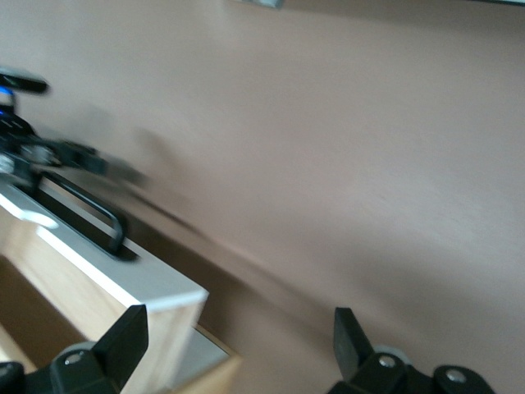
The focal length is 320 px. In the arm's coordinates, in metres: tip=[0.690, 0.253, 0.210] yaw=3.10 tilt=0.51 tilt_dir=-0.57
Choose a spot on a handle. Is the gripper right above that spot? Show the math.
Handle: at (119, 222)
Where the gripper would land: (333, 274)
Gap right in the image ≈ -0.173 m
Gap up in the image ≈ 0.056 m
Image right, in the arm's axes = (cos(yaw), sin(yaw)) = (cos(3.10), sin(3.10)) = (-0.999, 0.042)
Image up, in the arm's axes = (-sin(yaw), cos(yaw)) = (-0.042, -0.999)
Move = gap right * image right + gap up * image up = -0.173 * (-0.999, 0.042) + 0.056 * (-0.042, -0.999) = (0.170, -0.063) m
Goal = tip + move = (0.690, 0.253) + (0.170, -0.063) = (0.860, 0.190) m
Length of the move = sqrt(0.170^2 + (-0.063)^2) = 0.181 m
Lined up (within 0.02 m)? 0.181 >= 0.02, so no
